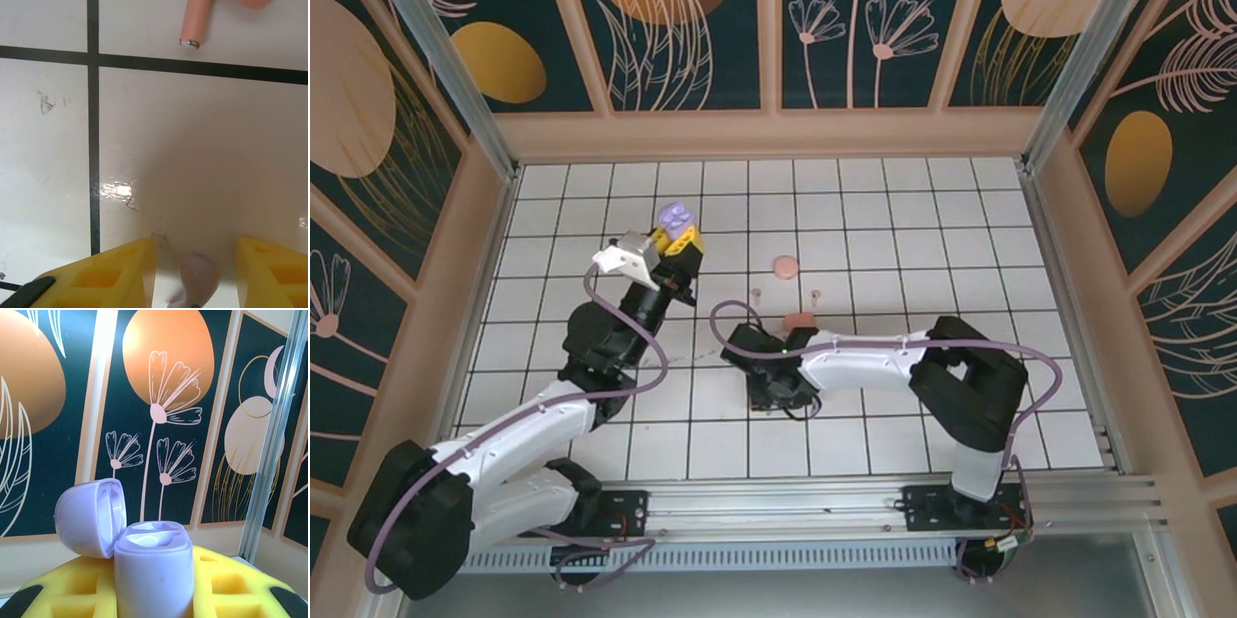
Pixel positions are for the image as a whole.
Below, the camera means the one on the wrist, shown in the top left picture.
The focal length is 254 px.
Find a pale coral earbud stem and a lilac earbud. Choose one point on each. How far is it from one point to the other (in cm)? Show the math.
Pale coral earbud stem: at (195, 22), depth ~ 7.2 cm
Lilac earbud: at (199, 282), depth ~ 9.1 cm
Offset across the image ~ 8.4 cm
Depth offset = 9.1 - 7.2 = 1.9 cm
Straight-line distance = sqrt(offset across the image**2 + depth offset**2) = sqrt(8.4**2 + 1.9**2) = 8.6 cm
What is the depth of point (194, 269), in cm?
9.3
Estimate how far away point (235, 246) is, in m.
0.091
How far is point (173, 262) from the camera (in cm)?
9.9
